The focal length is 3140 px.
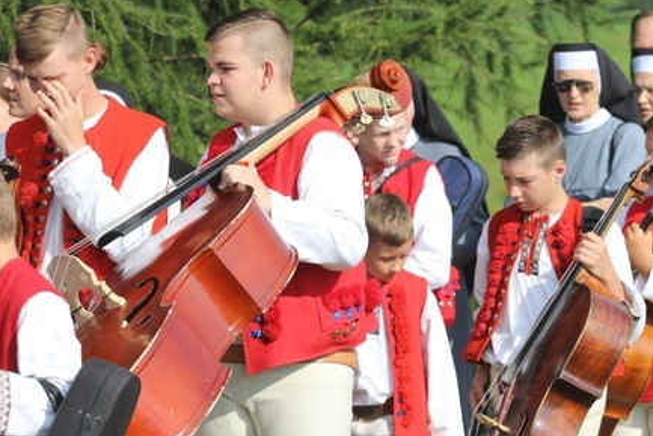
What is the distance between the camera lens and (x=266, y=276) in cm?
845

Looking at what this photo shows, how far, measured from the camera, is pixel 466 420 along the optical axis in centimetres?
1430

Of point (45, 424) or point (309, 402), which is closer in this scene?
point (45, 424)

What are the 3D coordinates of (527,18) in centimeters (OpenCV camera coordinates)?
(117, -116, 1832)

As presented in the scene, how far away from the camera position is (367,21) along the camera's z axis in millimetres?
16315

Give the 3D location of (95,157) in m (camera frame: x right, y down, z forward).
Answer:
(-0.68, -0.18, 9.28)

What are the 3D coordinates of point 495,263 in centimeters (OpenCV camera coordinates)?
(59, 16, 1102)

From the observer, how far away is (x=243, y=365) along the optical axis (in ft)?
30.4

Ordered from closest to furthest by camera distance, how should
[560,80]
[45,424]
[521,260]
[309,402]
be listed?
[45,424], [309,402], [521,260], [560,80]

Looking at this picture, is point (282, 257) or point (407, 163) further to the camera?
point (407, 163)

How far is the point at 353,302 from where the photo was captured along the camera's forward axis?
942 cm

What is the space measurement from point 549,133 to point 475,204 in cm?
234

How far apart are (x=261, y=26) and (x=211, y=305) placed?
1408mm

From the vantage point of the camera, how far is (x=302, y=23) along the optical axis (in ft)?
51.7

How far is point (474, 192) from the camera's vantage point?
13.1 metres

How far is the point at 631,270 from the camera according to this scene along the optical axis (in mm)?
10609

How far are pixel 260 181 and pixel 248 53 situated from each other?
2.78 feet

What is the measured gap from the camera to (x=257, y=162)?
923cm

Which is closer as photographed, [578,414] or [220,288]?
[220,288]

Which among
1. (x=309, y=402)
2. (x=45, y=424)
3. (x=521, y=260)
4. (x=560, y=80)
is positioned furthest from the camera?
(x=560, y=80)

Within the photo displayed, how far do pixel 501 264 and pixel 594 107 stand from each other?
2616 millimetres

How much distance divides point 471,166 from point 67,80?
386 centimetres

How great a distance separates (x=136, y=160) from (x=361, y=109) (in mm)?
997
